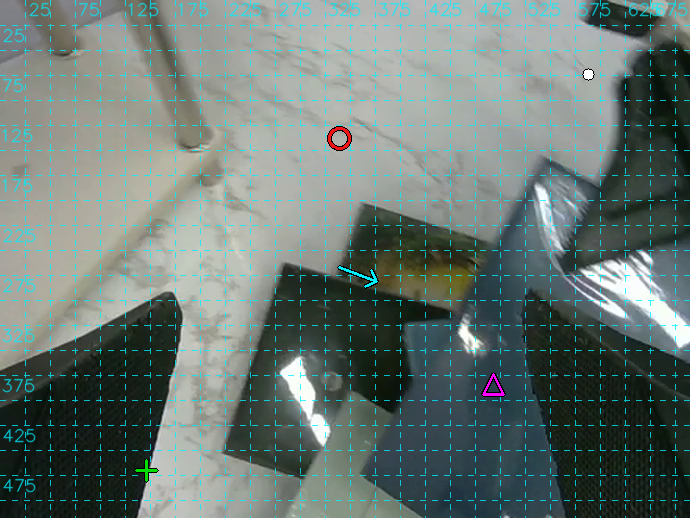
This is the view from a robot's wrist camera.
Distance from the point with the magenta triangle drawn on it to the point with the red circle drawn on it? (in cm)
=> 31.1 centimeters
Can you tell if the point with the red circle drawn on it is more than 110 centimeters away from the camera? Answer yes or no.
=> No
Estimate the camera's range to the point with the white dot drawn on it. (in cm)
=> 59.0 centimeters
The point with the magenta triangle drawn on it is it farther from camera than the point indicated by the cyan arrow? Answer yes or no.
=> No
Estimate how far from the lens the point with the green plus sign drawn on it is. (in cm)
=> 13.0 centimeters
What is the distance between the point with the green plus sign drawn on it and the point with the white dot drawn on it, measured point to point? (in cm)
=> 60.1 centimeters
